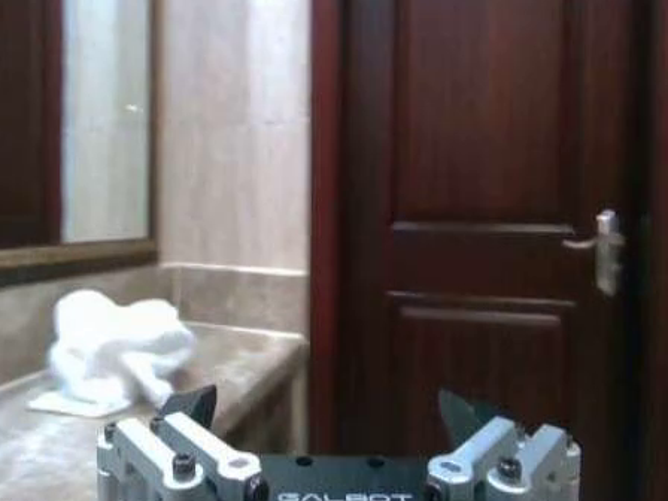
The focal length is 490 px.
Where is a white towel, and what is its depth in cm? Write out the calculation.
Position in the image: (114, 354)
Edge pixels: (50, 348), (181, 366)
Span in the image = √((181 - 50)² + (366 - 348)²) = 132 px
Physical span ≈ 20.3 cm
Depth = focal length · physical span / span in the image = 490 · 20.3 / 132 = 75.4 cm
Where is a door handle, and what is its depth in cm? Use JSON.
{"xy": [607, 242], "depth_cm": 110.5}
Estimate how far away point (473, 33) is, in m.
1.192
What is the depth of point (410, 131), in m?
1.233
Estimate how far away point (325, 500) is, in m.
0.127
